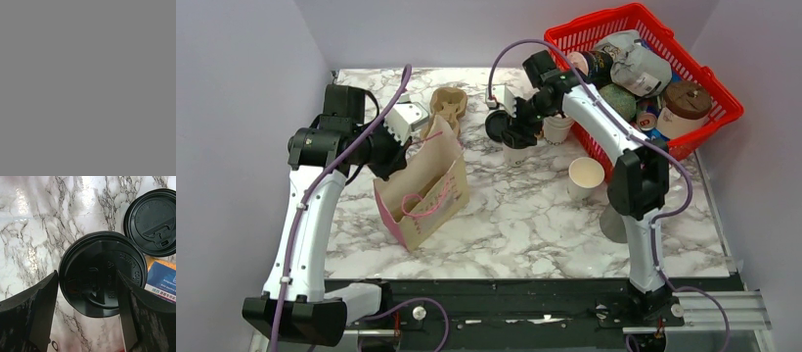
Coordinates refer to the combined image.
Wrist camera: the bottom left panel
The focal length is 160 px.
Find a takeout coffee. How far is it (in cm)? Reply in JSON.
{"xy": [96, 262], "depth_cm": 14.7}
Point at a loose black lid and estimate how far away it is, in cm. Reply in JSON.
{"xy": [159, 222], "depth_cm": 23.0}
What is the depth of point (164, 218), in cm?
22.9
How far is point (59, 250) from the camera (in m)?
0.263
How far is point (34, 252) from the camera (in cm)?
26.2
